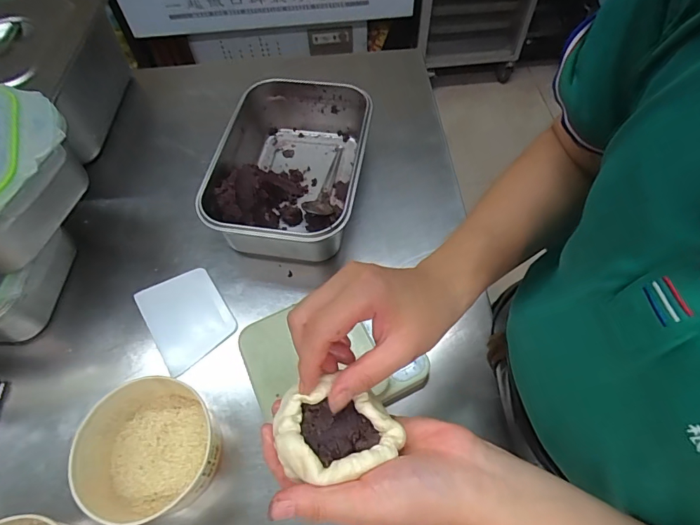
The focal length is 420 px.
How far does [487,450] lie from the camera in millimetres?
256

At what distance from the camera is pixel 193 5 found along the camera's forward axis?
199.8cm

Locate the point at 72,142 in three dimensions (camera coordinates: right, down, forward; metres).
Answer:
(-0.451, -0.196, 0.683)

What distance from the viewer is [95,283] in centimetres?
58.0

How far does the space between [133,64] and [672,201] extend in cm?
262.4

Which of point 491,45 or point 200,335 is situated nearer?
point 200,335

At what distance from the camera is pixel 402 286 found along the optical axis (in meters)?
0.269

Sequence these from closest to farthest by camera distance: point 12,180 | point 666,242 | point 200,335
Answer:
point 666,242, point 12,180, point 200,335

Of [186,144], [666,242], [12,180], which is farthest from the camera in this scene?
[186,144]

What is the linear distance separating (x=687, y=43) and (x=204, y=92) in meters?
0.752

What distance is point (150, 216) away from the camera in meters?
0.655

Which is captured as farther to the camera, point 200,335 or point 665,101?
point 200,335

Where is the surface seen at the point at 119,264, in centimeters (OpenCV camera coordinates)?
(-33.5, 0.3, 61.1)

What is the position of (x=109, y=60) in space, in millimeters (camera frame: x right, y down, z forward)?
(-446, -375, 778)

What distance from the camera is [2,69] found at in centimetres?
64.2

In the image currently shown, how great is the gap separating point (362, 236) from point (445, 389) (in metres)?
0.235

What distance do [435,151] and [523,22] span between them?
1701 millimetres

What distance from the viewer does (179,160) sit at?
0.719 meters

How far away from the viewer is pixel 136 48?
2.037 meters

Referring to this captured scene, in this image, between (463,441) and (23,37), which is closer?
(463,441)

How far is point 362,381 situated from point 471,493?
3.41 inches

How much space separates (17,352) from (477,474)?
23.73 inches

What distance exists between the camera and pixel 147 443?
1.493ft
